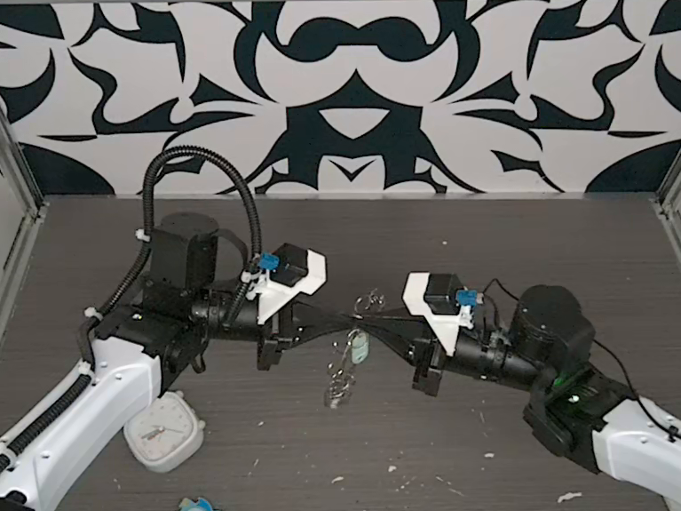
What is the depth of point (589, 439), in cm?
59.2
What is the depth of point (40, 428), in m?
0.48
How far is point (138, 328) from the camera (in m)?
0.61
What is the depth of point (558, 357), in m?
0.60
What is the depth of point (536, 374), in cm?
65.0
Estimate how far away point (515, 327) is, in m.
0.62
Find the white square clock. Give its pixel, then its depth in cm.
(169, 438), 90.5 cm
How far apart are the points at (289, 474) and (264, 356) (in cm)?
29.4
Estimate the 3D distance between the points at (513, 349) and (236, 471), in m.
0.45
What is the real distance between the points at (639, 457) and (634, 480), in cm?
3.2
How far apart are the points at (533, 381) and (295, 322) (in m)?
0.24
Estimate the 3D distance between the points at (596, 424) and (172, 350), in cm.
38.2
